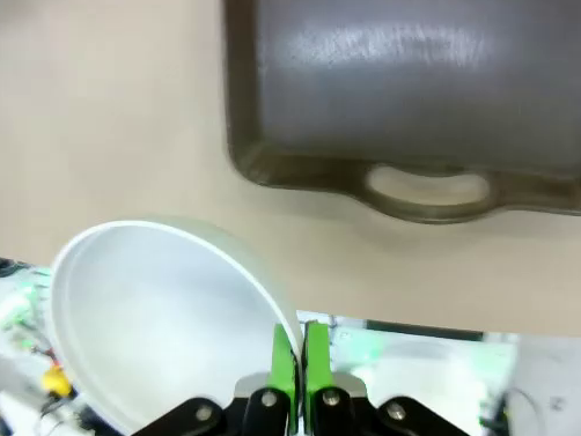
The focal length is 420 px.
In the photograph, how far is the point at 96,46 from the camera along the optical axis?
0.33 m

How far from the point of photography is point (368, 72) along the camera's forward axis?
0.890 ft

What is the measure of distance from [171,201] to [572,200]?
0.32m

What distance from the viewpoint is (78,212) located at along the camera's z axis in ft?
1.33

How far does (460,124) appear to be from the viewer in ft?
0.88

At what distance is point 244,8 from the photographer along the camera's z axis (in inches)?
10.57

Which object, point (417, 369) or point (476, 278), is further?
point (417, 369)

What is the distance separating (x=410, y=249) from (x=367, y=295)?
2.24 inches

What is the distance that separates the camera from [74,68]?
1.116 ft

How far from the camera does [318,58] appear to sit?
277mm

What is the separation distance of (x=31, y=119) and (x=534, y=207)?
46.5 cm

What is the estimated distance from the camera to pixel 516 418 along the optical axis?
4.467 ft

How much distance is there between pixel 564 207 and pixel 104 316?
0.930 feet

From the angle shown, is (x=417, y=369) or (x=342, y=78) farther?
(x=417, y=369)

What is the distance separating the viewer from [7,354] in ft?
2.29

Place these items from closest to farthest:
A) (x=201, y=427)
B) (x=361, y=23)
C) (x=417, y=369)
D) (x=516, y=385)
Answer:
(x=201, y=427) → (x=361, y=23) → (x=417, y=369) → (x=516, y=385)

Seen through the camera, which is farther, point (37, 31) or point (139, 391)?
point (37, 31)

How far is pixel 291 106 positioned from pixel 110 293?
0.19 m

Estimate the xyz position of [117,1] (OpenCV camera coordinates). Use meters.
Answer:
(-0.147, -0.185, 0.304)

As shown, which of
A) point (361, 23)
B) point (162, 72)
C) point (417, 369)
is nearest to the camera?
point (361, 23)

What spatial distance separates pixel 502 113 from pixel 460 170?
0.05 meters

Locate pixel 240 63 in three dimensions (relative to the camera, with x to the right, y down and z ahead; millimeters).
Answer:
(-35, -109, 281)

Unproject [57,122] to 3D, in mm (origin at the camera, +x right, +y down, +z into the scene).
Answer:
(-232, -98, 369)
